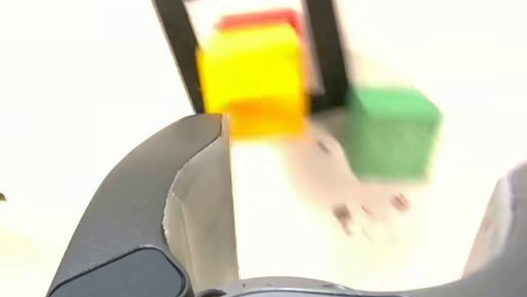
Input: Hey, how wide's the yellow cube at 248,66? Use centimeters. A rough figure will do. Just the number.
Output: 4
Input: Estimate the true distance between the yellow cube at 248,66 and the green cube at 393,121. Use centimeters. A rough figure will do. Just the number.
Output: 10
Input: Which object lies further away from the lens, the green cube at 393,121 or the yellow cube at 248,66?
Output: green cube
